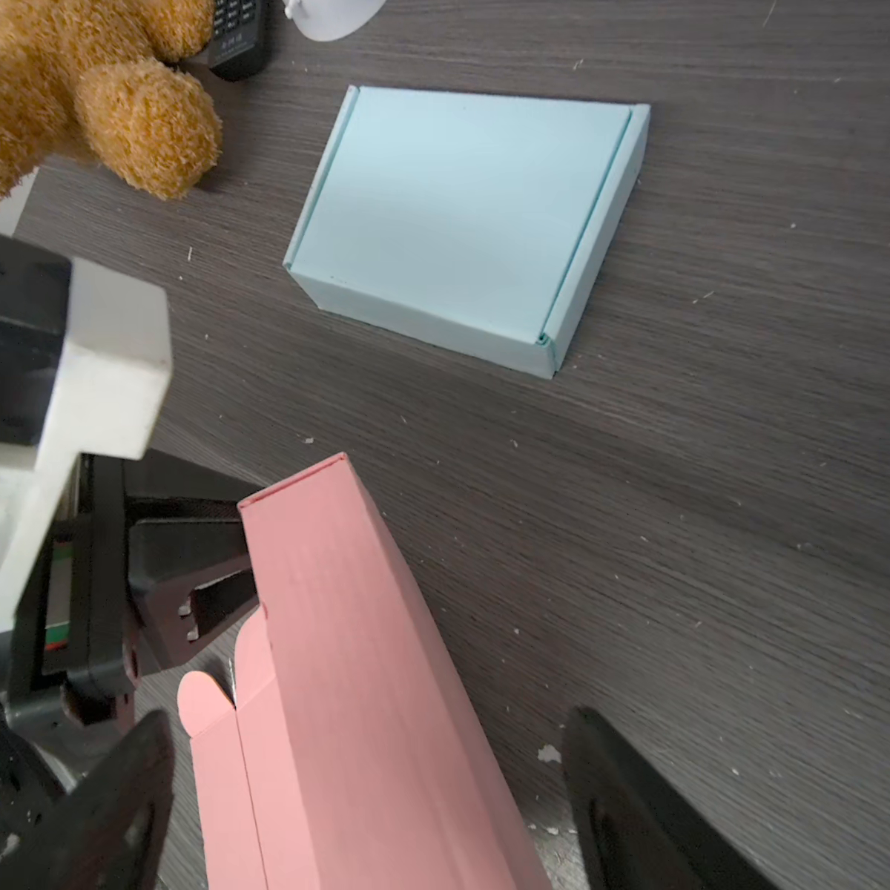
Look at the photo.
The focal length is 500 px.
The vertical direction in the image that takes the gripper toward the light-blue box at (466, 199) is up.
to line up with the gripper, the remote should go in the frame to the right.
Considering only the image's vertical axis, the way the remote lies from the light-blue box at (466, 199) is up.
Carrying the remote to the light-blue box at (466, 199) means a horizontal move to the right in the frame.
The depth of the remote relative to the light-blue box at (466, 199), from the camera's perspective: farther.
